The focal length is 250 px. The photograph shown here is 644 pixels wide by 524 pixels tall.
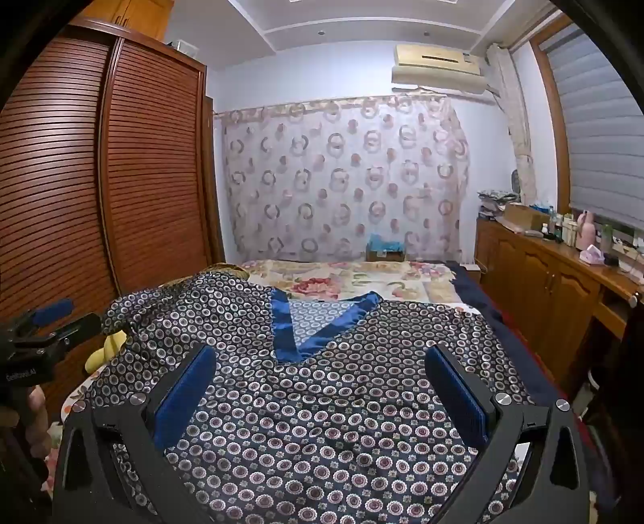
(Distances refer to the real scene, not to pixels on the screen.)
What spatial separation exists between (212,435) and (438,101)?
8.429 ft

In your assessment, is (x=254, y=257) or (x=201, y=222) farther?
(x=254, y=257)

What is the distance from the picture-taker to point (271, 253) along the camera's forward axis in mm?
2434

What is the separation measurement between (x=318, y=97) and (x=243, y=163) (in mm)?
956

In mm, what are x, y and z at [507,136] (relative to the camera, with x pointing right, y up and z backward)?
(1820, 1345, -1628)

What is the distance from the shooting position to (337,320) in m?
0.448

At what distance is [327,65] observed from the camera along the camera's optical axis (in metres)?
1.749

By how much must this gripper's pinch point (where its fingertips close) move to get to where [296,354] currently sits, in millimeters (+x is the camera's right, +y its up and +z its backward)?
(-37, -83, -230)

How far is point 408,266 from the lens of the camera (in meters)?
1.500

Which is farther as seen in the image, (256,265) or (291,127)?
(291,127)

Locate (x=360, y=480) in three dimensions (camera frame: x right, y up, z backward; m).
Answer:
(0.036, -0.186, -0.167)

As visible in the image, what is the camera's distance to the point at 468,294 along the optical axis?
1.074 metres

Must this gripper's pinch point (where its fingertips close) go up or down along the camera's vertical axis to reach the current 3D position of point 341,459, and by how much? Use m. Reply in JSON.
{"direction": "down", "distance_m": 0.142}

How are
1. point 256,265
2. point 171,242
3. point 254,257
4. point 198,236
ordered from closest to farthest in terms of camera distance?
point 171,242 → point 198,236 → point 256,265 → point 254,257

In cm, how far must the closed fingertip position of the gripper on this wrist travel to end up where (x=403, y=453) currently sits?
17.1

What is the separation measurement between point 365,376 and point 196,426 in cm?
22.3

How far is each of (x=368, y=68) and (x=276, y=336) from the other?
244.1 cm

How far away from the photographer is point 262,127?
2.049 metres

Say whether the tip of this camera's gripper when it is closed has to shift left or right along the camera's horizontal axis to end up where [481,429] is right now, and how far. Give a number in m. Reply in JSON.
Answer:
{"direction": "right", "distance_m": 0.051}

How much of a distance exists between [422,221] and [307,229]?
3.493ft

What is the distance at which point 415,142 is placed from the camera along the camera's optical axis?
187.0 centimetres

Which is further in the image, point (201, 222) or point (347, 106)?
point (347, 106)

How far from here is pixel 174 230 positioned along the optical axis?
1.132 metres

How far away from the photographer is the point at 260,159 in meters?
2.153

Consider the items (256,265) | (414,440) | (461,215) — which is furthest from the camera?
(461,215)

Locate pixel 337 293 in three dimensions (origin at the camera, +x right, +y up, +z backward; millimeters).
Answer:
(82, -94, -1217)

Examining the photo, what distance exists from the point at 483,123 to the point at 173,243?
2675 millimetres
